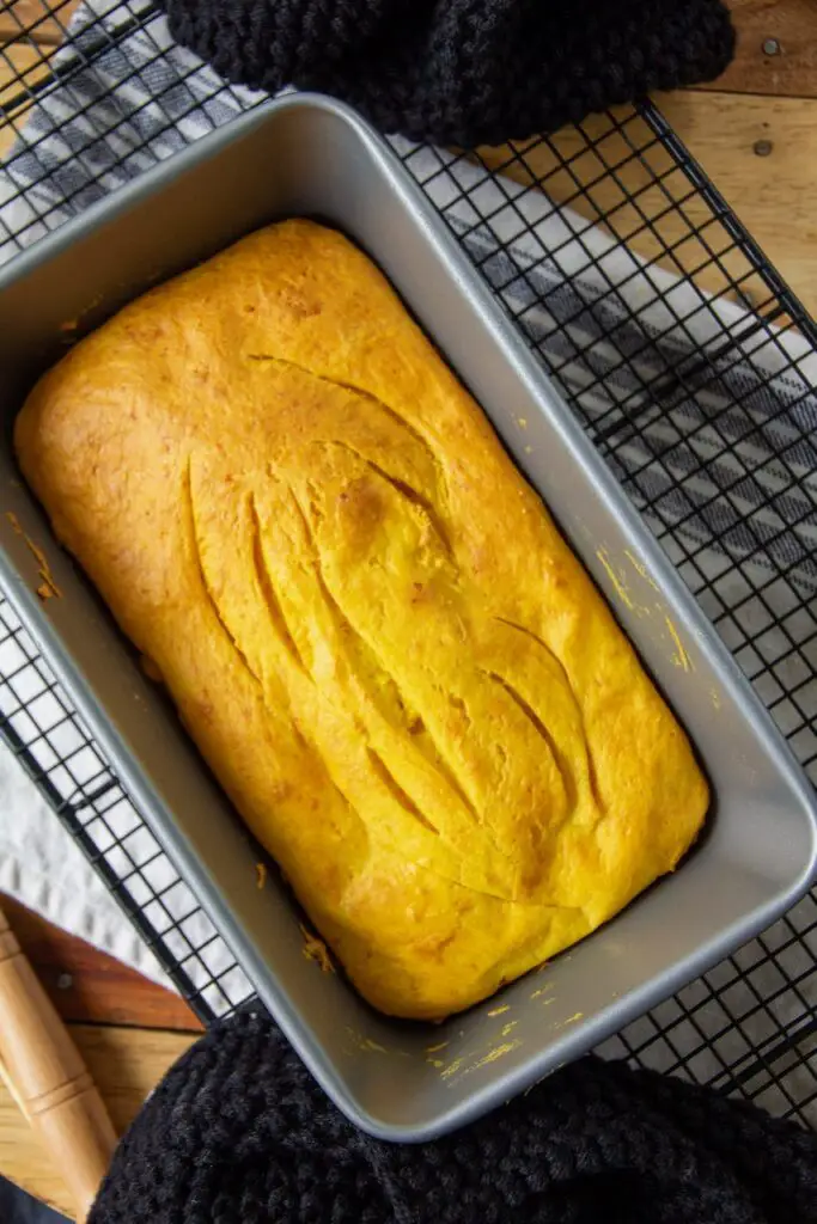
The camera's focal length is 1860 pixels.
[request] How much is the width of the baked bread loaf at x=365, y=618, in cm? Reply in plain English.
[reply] Width-wise, the baked bread loaf at x=365, y=618 comes in at 10.7 cm.
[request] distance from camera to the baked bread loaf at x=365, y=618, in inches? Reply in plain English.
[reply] Along the camera's viewing axis, the baked bread loaf at x=365, y=618 is 18.8 in out.
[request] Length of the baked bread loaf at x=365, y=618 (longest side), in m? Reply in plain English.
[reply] End to end, the baked bread loaf at x=365, y=618 spans about 0.200 m.
